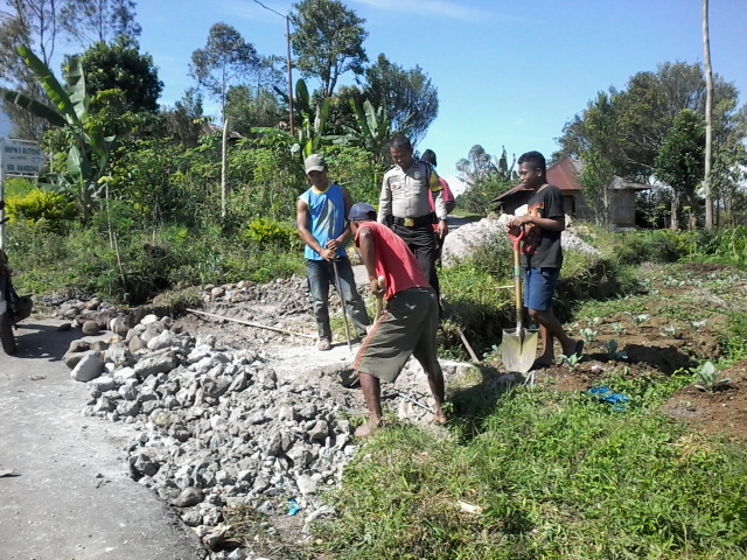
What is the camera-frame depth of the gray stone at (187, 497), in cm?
380.3
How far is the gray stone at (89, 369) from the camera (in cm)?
564.5
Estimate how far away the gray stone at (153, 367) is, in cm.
546.9
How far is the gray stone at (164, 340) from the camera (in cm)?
590.2
